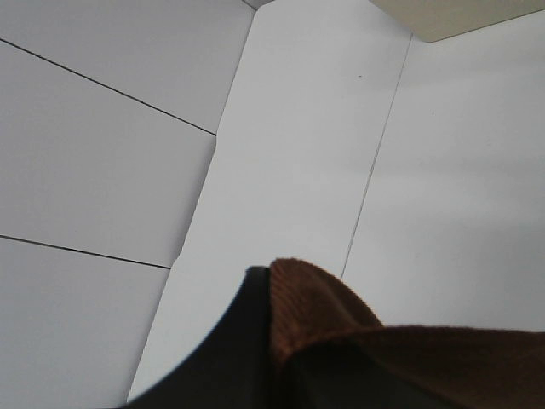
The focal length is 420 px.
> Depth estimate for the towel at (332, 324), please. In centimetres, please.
The depth is 8.6 centimetres.
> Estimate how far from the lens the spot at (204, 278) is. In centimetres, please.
The camera is 97.9 centimetres from the spot at (204, 278).
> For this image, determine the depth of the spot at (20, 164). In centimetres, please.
Somewhere near 83.1 centimetres.
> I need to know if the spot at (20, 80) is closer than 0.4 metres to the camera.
no
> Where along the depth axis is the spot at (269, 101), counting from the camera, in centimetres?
Looks like 100.8 centimetres.
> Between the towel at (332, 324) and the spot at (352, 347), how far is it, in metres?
Just about 0.010 metres.
